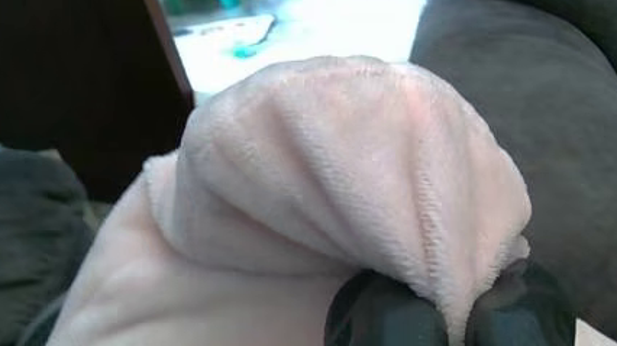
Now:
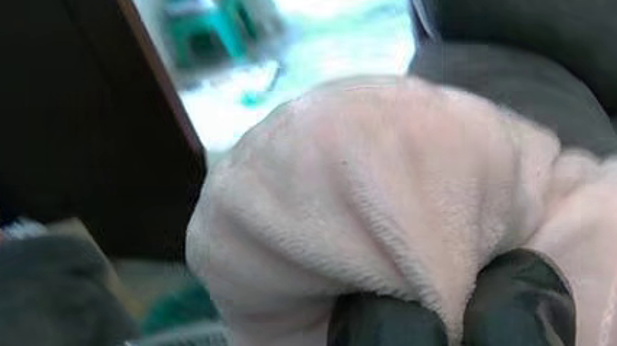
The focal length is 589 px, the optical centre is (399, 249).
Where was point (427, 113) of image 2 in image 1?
moved
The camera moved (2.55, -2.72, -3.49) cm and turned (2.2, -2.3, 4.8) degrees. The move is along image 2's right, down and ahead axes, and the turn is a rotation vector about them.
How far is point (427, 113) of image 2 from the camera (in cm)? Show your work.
Match in image 1: it moved, so can't triangulate
Depth by eye ≈ 9.0 cm
